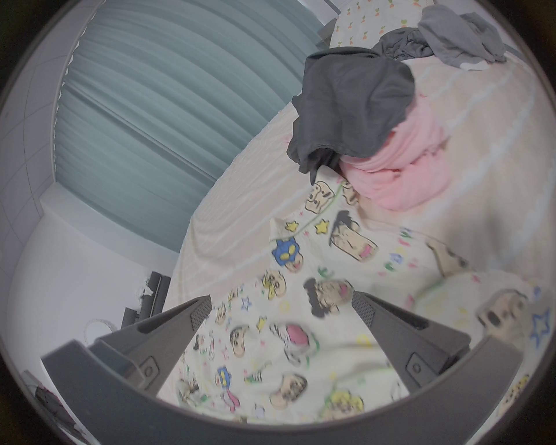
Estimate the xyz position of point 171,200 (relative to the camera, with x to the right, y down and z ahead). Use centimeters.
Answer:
(-124.2, -26.9, 152.5)

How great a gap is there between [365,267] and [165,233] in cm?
247.9

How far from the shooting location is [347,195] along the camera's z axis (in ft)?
0.552

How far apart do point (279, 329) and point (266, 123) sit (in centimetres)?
138.6

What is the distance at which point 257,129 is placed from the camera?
1164 mm

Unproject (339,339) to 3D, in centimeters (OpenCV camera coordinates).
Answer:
(5.1, 9.6, 9.9)

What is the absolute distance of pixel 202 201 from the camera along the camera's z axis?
1.214 meters

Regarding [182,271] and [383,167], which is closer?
[383,167]

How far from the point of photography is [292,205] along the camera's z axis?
266mm

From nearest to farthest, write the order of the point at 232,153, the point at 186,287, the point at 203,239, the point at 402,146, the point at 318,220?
the point at 402,146
the point at 318,220
the point at 186,287
the point at 203,239
the point at 232,153

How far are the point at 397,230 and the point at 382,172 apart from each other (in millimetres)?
59

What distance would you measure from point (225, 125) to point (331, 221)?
4.388 feet

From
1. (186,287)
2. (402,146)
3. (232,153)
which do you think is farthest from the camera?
(232,153)

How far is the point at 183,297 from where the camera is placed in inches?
19.27

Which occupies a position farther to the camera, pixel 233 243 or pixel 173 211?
pixel 173 211

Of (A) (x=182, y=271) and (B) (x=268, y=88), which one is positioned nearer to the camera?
(A) (x=182, y=271)

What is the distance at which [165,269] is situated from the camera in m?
1.952

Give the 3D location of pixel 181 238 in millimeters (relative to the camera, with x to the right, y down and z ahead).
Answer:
(-1446, 228, 2004)

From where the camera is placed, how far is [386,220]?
0.132 m

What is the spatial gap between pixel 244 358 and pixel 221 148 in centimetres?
145.4

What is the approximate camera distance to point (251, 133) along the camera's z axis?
1182mm

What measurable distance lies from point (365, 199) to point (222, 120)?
134.6 centimetres

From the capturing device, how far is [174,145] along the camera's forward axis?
44.24 inches
